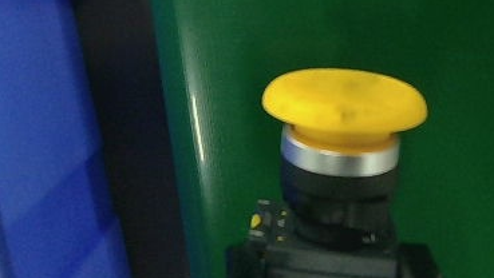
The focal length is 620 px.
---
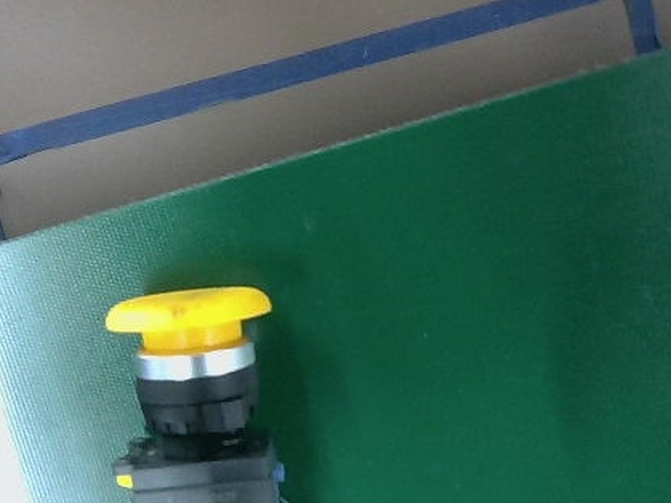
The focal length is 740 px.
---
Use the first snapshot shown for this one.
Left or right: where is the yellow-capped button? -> right
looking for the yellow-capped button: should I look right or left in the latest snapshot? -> left
